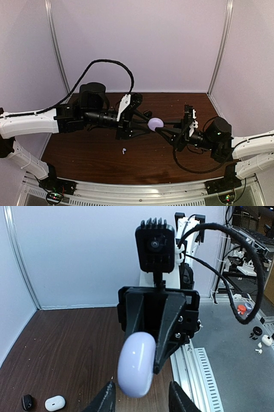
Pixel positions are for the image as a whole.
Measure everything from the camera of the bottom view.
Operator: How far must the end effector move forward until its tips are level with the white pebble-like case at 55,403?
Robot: 106 millimeters
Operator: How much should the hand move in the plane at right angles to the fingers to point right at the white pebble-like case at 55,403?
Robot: 242 millimeters left, 267 millimeters down
